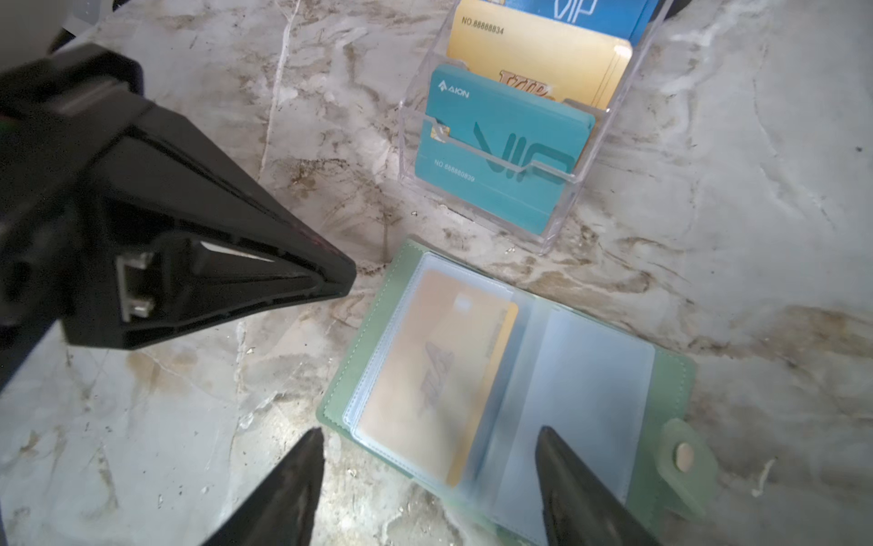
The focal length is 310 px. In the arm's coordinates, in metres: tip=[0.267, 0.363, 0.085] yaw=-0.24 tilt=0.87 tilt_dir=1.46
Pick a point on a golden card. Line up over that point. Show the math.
Golden card: pixel (429, 377)
Spot straight below the gripper: (444, 430)
Offset right in the image ≈ -0.006 m
Offset up in the image ≈ 0.022 m
Image right, in the arm's axes = (cos(yaw), sin(yaw)) = (cos(-0.24), sin(-0.24)) = (0.971, -0.238)
Image up, in the arm's axes = (-sin(yaw), cos(yaw)) = (0.238, 0.971)
Move = offset right * image right + offset up * image up = -0.006 * (0.971, -0.238) + 0.022 * (0.238, 0.971) = (-0.001, 0.023) m
Target = tip + move = (0.267, 0.363) + (-0.001, 0.023) = (0.266, 0.386) m
Length of the move = sqrt((-0.001)^2 + 0.023^2) = 0.023 m
Lined up already (within 0.02 m)? 0.023 >= 0.02, so no
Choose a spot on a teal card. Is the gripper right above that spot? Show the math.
Teal card: pixel (500, 151)
Spot straight below the gripper: (444, 430)
Offset right in the image ≈ 0.037 m
Offset up in the image ≈ 0.127 m
Image right, in the arm's axes = (cos(yaw), sin(yaw)) = (cos(-0.24), sin(-0.24)) = (0.971, -0.238)
Image up, in the arm's axes = (-sin(yaw), cos(yaw)) = (0.238, 0.971)
Move = offset right * image right + offset up * image up = 0.037 * (0.971, -0.238) + 0.127 * (0.238, 0.971) = (0.066, 0.115) m
Target = tip + move = (0.267, 0.363) + (0.066, 0.115) = (0.333, 0.478) m
Length of the move = sqrt(0.066^2 + 0.115^2) = 0.133 m
Lined up (within 0.02 m)? 0.133 >= 0.02, so no
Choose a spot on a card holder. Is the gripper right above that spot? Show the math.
Card holder: pixel (590, 401)
Spot straight below the gripper: (444, 430)
Offset right in the image ≈ 0.069 m
Offset up in the image ≈ 0.012 m
Image right, in the arm's axes = (cos(yaw), sin(yaw)) = (cos(-0.24), sin(-0.24)) = (0.971, -0.238)
Image up, in the arm's axes = (-sin(yaw), cos(yaw)) = (0.238, 0.971)
Move = offset right * image right + offset up * image up = 0.069 * (0.971, -0.238) + 0.012 * (0.238, 0.971) = (0.070, -0.005) m
Target = tip + move = (0.267, 0.363) + (0.070, -0.005) = (0.337, 0.358) m
Length of the move = sqrt(0.070^2 + (-0.005)^2) = 0.070 m
Lined up (within 0.02 m)? 0.070 >= 0.02, so no
